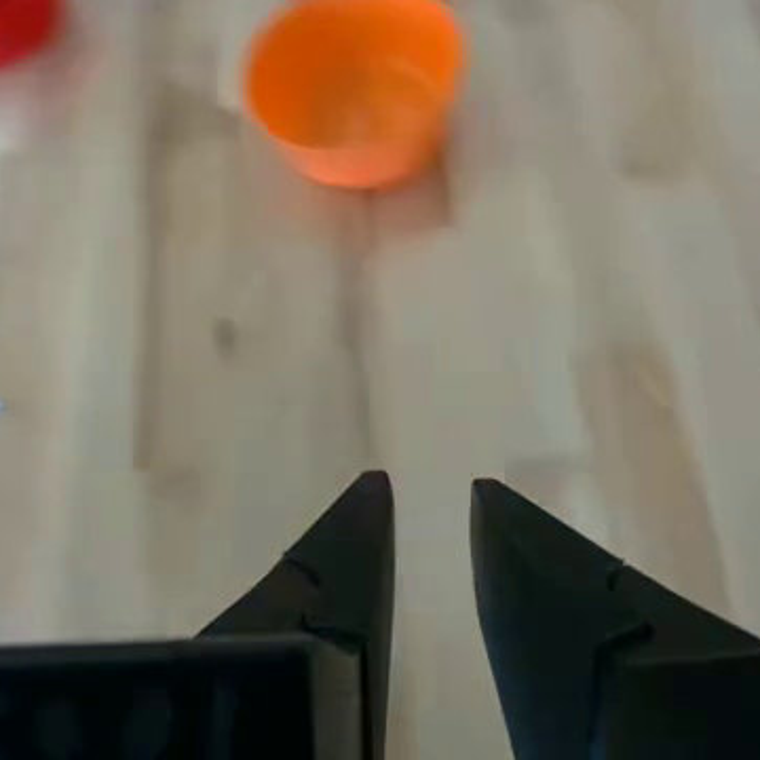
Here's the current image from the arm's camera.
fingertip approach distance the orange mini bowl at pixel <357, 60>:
346mm.
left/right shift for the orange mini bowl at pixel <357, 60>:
22mm left.
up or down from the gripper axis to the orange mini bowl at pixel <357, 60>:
Up.
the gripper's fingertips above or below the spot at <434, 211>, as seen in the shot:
Below.
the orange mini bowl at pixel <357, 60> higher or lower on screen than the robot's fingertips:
Higher.
